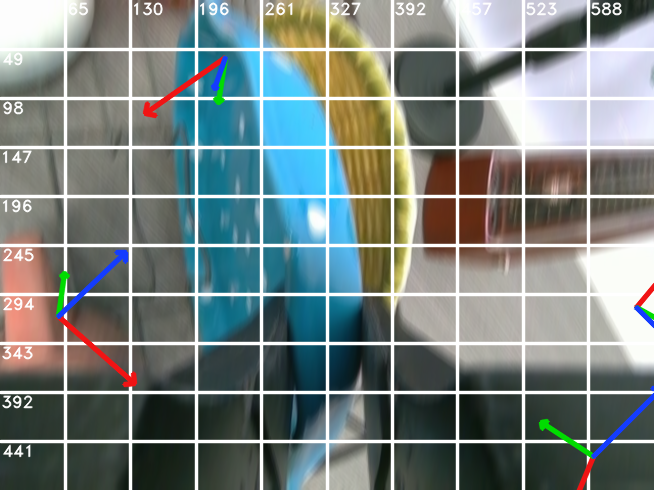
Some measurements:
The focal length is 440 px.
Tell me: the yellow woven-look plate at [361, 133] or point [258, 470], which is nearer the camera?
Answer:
point [258, 470]
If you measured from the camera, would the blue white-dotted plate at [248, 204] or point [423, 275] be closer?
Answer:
blue white-dotted plate at [248, 204]
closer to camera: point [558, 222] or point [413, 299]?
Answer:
point [558, 222]
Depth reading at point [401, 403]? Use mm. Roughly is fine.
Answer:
61
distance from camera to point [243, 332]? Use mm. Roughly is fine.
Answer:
101
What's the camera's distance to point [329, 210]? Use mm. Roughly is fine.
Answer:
115
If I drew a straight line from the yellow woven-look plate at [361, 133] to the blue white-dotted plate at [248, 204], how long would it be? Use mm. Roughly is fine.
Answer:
65
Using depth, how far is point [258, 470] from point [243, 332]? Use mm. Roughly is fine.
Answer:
33
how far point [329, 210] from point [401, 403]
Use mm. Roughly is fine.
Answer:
63
